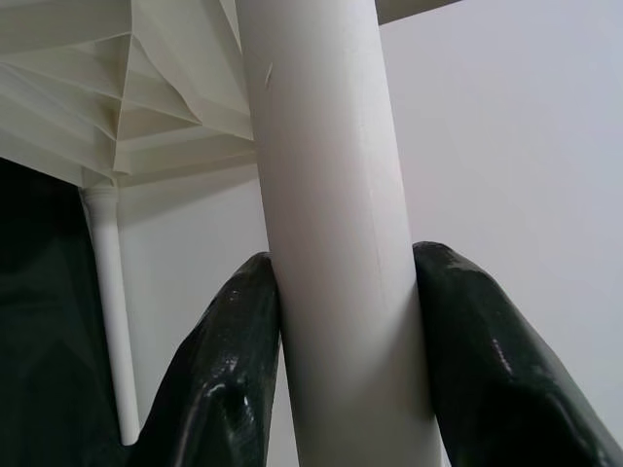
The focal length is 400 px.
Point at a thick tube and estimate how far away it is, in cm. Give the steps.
Position in the image: (321, 111)
Edge pixels: (269, 242), (407, 223)
Size in the image = √((407 - 269)² + (242 - 223)²) = 139 px
Actual size ≈ 2.9 cm
Depth = focal length · actual size / size in the image = 400 · 2.9 / 139 = 8.3 cm
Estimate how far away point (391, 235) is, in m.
0.077
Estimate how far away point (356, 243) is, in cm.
7.5
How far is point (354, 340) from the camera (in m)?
0.073
